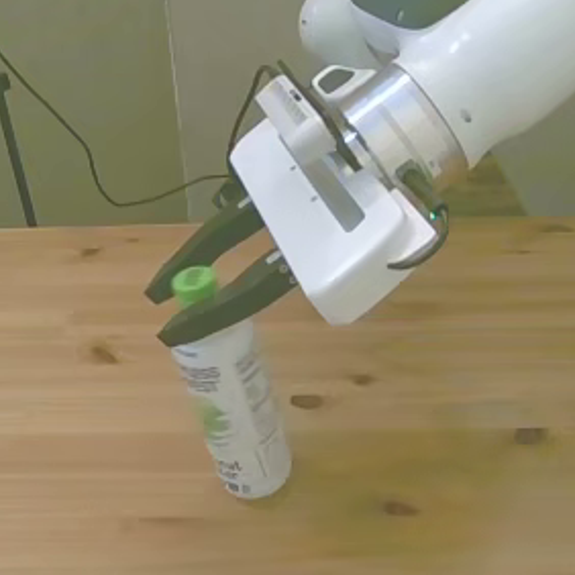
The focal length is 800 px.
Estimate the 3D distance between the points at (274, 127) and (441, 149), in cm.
14.4
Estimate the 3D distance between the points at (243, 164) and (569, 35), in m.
0.230
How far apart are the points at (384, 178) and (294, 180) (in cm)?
6.7
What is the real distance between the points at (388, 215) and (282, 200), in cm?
9.0
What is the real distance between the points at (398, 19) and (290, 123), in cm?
11.0
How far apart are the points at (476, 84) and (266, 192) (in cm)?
15.0
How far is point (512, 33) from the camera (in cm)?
46.7
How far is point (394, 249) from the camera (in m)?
0.447
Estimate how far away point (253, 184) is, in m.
0.548
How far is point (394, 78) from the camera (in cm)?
48.6
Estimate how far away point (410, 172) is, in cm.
48.3
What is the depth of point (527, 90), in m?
0.474
